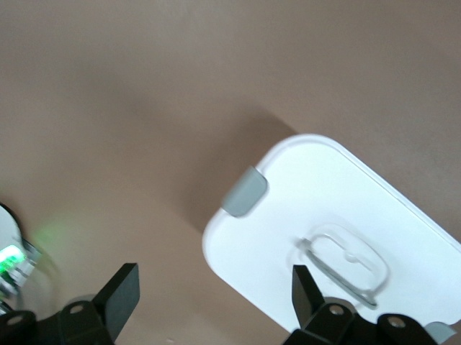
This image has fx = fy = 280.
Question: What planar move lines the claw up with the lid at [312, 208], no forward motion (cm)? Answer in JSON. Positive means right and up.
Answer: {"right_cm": 10.8, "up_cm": 0.7}

